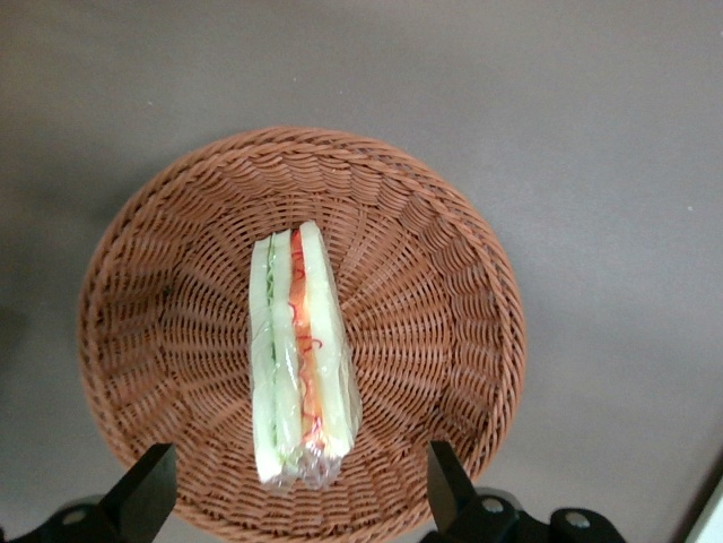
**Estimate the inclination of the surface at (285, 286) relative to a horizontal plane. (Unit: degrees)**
49°.

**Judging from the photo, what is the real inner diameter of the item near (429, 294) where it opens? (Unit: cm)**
27 cm.

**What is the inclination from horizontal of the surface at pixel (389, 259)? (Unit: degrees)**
11°.

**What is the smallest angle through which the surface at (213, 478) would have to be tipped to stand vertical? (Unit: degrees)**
39°.

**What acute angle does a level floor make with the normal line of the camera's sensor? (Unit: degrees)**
80°.

